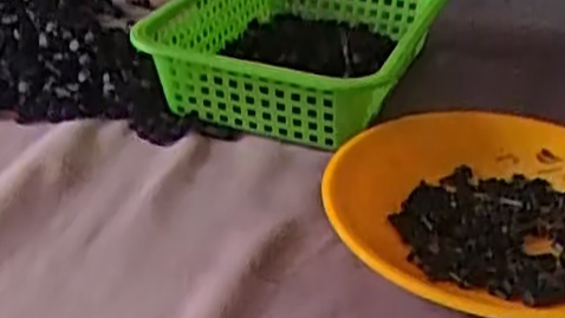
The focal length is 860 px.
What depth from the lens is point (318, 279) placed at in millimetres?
562

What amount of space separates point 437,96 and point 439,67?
0.189 feet

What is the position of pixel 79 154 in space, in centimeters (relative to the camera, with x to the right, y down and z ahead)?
(-15.5, -0.4, 66.2)

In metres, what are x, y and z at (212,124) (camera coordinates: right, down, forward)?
(-0.058, -0.028, 0.710)

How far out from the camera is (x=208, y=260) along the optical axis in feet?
1.909

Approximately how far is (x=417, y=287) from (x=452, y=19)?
37.3cm

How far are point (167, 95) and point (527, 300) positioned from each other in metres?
0.343

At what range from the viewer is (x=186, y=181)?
0.660 meters

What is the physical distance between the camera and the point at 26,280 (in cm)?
55.0

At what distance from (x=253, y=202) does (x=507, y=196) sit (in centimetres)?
19.1

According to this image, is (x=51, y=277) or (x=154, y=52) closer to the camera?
(x=51, y=277)

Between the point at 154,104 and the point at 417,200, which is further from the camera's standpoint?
the point at 154,104

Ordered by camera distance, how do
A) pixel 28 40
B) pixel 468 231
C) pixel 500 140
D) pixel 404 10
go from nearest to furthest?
pixel 468 231 < pixel 500 140 < pixel 28 40 < pixel 404 10

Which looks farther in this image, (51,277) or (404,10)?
(404,10)

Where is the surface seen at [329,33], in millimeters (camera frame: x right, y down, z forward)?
(42, -113, 780)

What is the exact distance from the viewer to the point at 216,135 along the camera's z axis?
70.3cm

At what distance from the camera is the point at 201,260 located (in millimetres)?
582

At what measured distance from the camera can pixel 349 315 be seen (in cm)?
54.1

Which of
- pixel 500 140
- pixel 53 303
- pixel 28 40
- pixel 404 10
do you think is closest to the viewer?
pixel 53 303

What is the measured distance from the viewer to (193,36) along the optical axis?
0.797m

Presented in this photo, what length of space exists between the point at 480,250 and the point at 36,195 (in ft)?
1.021

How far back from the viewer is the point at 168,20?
749 mm

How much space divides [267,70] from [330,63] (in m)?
0.195
